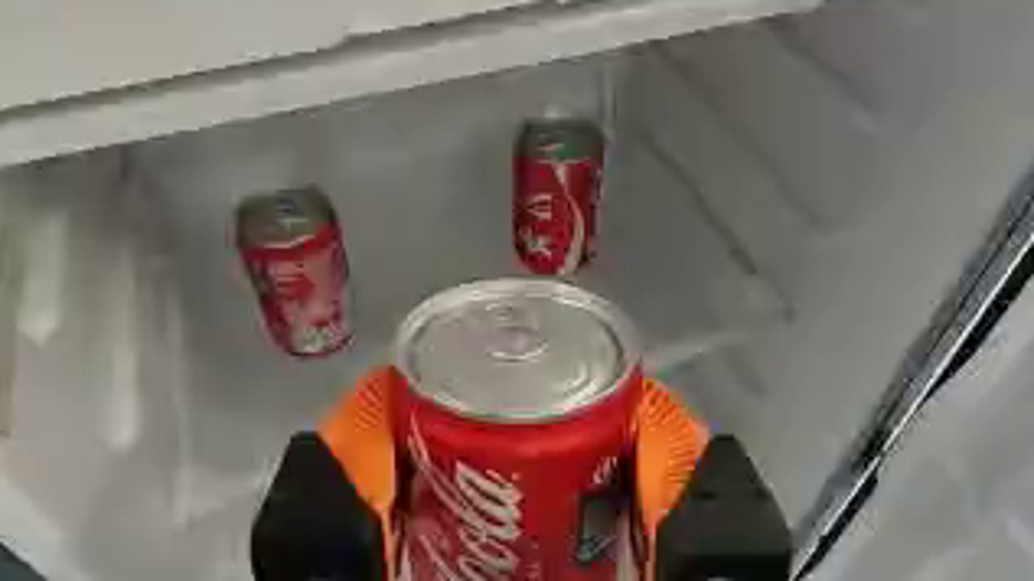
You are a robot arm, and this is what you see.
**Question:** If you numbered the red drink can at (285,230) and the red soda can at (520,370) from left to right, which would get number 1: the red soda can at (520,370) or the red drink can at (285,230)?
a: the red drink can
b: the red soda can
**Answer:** a: the red drink can

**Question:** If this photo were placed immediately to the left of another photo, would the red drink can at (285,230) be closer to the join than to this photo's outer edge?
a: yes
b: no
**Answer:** b: no

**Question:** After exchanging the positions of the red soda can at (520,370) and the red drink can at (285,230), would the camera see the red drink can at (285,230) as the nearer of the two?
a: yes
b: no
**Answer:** a: yes

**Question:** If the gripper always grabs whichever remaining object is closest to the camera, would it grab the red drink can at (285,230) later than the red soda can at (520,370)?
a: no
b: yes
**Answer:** b: yes

